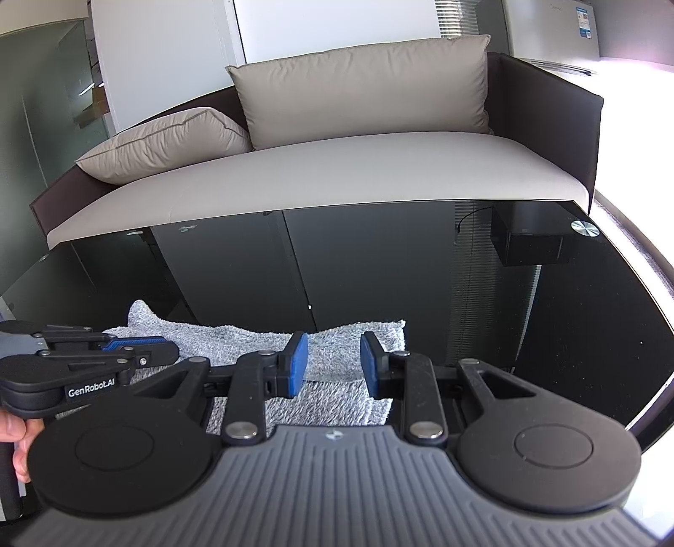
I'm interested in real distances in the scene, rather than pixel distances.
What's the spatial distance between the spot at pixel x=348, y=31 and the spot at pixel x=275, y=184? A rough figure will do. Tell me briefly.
That's roughly 942 mm.
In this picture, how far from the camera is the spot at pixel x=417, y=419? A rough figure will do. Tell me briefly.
Roughly 61 mm.
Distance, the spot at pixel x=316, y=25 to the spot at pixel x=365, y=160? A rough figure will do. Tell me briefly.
About 895 mm.
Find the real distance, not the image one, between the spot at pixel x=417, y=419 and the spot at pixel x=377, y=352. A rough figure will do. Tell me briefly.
About 46 mm.
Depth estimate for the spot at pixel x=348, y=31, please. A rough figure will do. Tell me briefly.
The depth is 1081 mm.
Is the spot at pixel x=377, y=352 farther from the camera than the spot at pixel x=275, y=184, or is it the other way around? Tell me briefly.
The farther one is the spot at pixel x=275, y=184.
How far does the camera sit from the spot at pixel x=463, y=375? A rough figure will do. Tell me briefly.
Maybe 81 mm.
